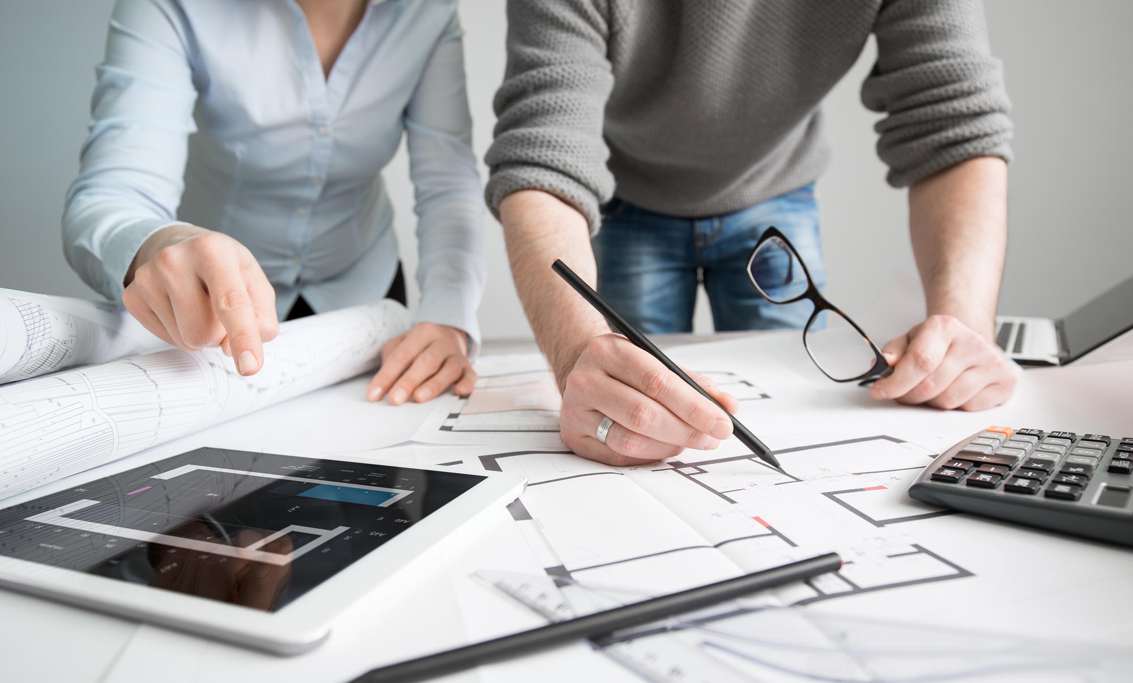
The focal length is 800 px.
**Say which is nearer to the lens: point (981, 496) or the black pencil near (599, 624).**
The black pencil near (599, 624) is closer.

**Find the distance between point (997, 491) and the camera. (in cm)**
Close to 30.1 cm.

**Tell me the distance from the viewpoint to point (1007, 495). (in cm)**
29.8 cm.

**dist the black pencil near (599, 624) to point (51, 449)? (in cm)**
Close to 25.7 cm.

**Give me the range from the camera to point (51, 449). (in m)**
0.342 m, roughly.

